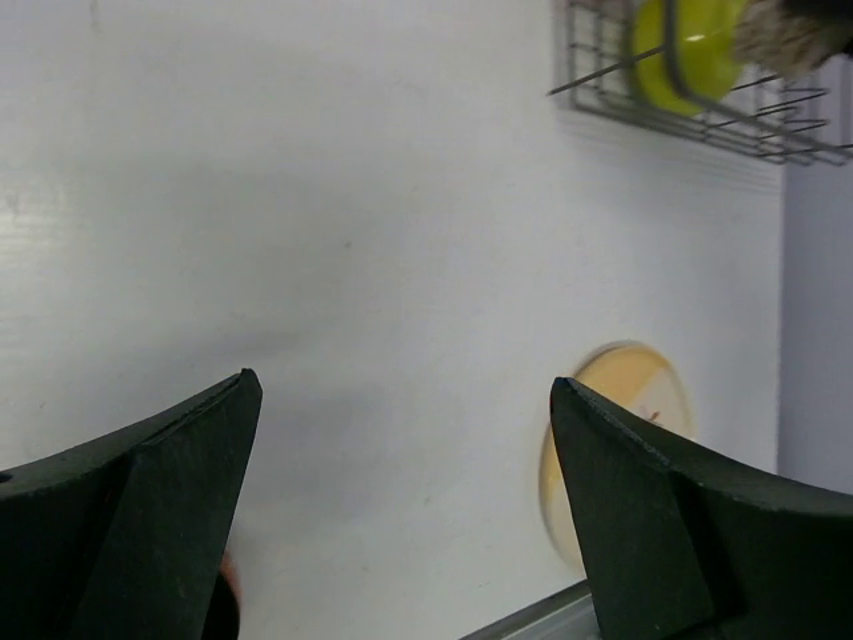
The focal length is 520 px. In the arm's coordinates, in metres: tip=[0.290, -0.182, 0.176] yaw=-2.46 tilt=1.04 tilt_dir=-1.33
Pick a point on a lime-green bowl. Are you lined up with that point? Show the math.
Lime-green bowl: at (707, 23)
Spot straight below the gripper: (238, 358)
Error right in the image ~ 0.313 m
Error up in the image ~ 0.249 m
Image right, in the arm's axes = (cos(yaw), sin(yaw)) = (cos(-2.46), sin(-2.46)) = (-0.777, -0.630)
Image up, in the arm's axes = (-sin(yaw), cos(yaw)) = (0.630, -0.777)
Move = error right * image right + error up * image up = 0.313 * (-0.777, -0.630) + 0.249 * (0.630, -0.777) = (-0.086, -0.391) m
Goal = tip + move = (0.290, -0.182) + (-0.086, -0.391) = (0.204, -0.573) m
Distance to move = sqrt((-0.086)**2 + (-0.391)**2) = 0.400 m
Lined up (within 0.02 m)? 0.400 >= 0.02, so no
